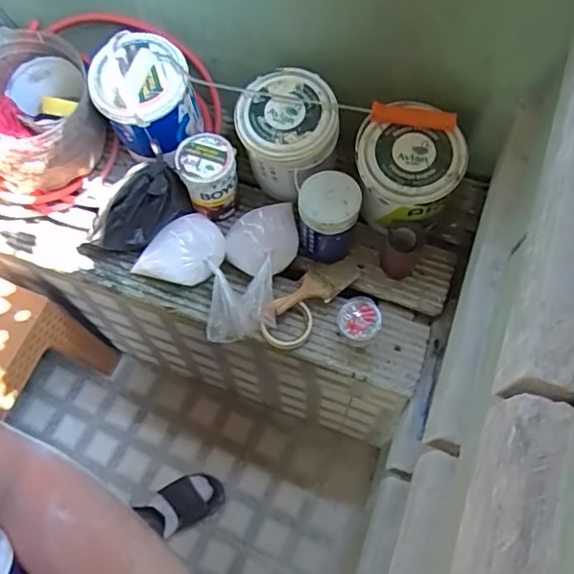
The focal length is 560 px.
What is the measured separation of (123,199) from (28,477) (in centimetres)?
73.2

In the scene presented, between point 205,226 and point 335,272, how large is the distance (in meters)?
0.263

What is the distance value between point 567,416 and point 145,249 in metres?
0.820

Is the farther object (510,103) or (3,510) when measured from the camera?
(510,103)

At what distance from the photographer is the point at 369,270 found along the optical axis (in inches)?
43.14

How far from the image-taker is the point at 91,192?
1.166 metres

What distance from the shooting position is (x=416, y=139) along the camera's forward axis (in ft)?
3.149

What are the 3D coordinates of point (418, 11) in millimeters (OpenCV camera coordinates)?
(221, -466, 946)

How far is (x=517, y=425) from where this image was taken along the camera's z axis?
0.431 m

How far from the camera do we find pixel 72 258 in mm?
1093

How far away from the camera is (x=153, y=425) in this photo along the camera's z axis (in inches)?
59.52

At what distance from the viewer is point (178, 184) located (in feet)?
3.447

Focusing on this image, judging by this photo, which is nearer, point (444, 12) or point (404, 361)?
point (444, 12)

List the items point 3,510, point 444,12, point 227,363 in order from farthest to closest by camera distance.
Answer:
point 227,363 → point 444,12 → point 3,510

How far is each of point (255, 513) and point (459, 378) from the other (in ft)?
2.918

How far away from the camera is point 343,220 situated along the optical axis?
3.146 ft

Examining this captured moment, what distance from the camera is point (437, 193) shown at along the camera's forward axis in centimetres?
93.6

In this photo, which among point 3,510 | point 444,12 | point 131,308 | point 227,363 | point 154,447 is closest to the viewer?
point 3,510

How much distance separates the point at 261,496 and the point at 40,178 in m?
0.930

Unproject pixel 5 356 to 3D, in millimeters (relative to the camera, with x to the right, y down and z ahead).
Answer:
(-556, 137, 1105)

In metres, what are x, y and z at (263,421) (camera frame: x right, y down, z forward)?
(-0.064, 0.367, 1.523)

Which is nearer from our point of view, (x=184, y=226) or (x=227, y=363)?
(x=184, y=226)

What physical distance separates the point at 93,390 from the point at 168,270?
2.179ft
